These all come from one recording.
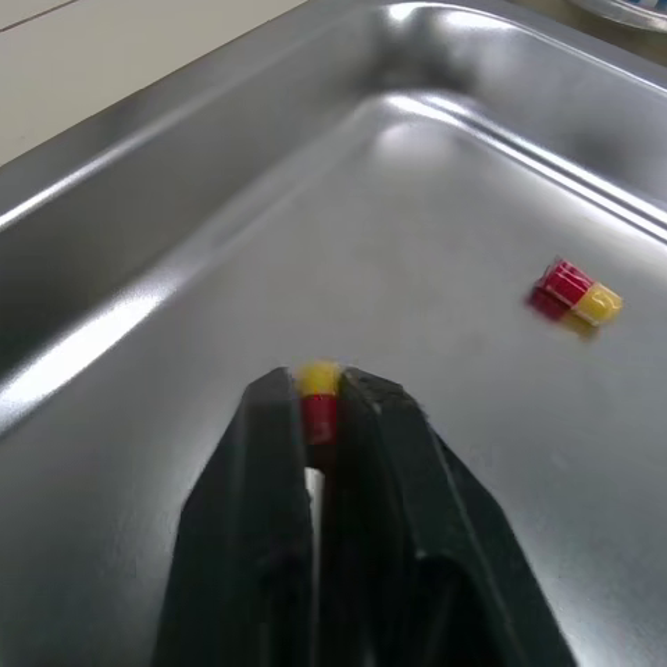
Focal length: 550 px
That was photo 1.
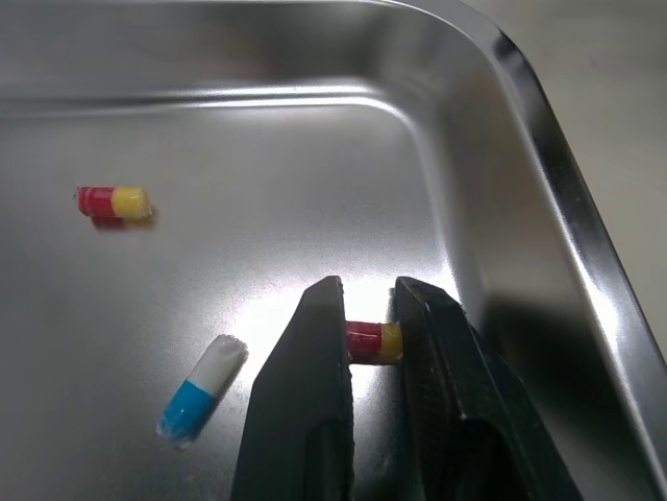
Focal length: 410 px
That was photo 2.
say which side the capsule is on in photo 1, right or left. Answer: right
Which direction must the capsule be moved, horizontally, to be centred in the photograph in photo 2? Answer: right
